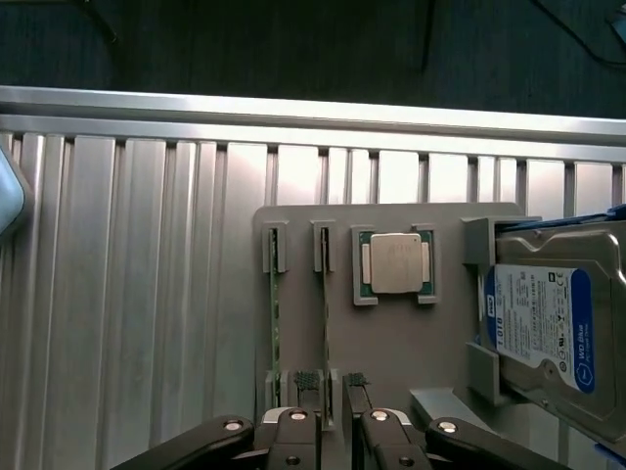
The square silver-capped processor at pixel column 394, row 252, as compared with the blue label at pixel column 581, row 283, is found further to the left in the image.
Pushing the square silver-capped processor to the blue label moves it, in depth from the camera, closer
